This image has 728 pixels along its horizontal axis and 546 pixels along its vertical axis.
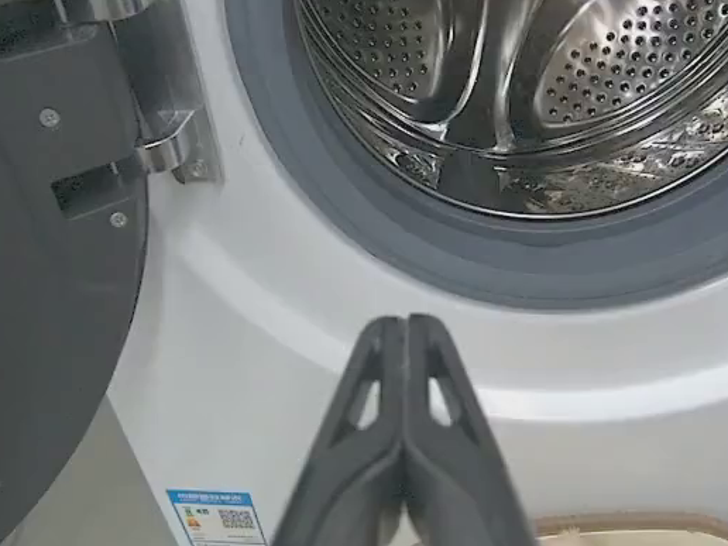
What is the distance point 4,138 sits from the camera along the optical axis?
0.297 metres

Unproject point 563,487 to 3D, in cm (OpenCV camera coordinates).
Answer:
(14.3, 15.7, 48.6)

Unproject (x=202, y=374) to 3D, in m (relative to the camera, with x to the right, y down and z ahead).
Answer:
(-0.108, 0.068, 0.466)

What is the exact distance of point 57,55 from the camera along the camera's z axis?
0.970ft

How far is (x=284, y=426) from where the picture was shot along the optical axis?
1.600 ft

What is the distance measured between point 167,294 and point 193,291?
0.017 m

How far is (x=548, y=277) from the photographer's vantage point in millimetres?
409

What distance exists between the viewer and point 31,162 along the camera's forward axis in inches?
12.10

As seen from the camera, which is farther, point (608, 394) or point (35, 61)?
point (608, 394)

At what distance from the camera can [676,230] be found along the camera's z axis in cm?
40.2

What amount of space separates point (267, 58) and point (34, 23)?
104 millimetres

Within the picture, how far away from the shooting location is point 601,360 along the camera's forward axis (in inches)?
17.09

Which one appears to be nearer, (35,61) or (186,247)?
(35,61)

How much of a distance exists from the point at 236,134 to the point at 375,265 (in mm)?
110

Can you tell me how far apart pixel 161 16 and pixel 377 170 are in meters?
0.158

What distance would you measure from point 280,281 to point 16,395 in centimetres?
15.5

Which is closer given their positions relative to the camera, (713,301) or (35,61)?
(35,61)

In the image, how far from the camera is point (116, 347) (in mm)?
370

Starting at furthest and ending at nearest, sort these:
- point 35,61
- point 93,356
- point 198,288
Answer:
point 198,288 → point 93,356 → point 35,61

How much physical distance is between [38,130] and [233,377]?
0.212m

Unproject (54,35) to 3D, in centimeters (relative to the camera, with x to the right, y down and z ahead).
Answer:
(-12.9, -9.9, 29.9)

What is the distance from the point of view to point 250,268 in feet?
1.414

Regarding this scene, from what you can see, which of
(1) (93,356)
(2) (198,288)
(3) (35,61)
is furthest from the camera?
(2) (198,288)
